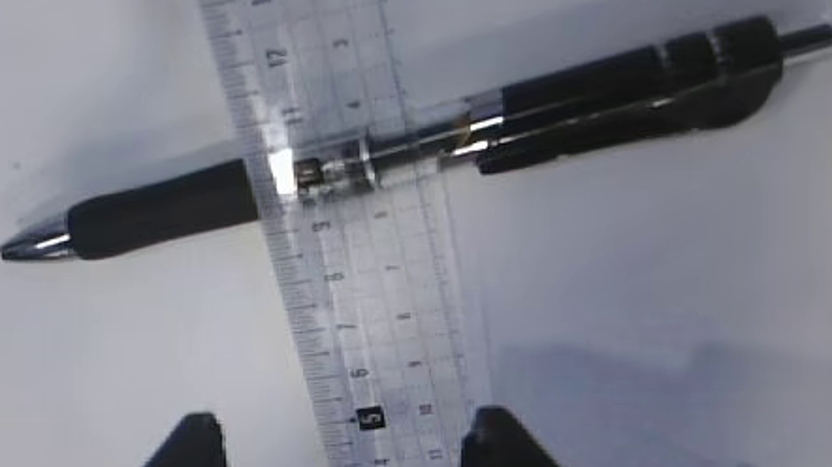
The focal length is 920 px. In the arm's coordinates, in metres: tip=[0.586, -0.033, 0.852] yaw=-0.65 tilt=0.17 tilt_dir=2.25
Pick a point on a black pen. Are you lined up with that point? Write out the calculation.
Black pen: at (401, 159)
Going straight down, the gripper lands at: (378, 284)
Offset right in the picture ≈ 0.003 m
Offset up in the picture ≈ 0.024 m
Picture right, in the arm's axes = (cos(yaw), sin(yaw)) = (cos(-0.65), sin(-0.65)) = (0.796, -0.605)
Picture up, in the arm's axes = (-sin(yaw), cos(yaw)) = (0.605, 0.796)
Move = offset right × picture right + offset up × picture up = 0.003 × (0.796, -0.605) + 0.024 × (0.605, 0.796) = (0.017, 0.017) m
New position = tip + move = (0.586, -0.033) + (0.017, 0.017) = (0.603, -0.016) m
Distance to move = √(0.017² + 0.017²) = 0.024 m
Lined up (within 0.02 m)? 0.024 ≥ 0.02, so no
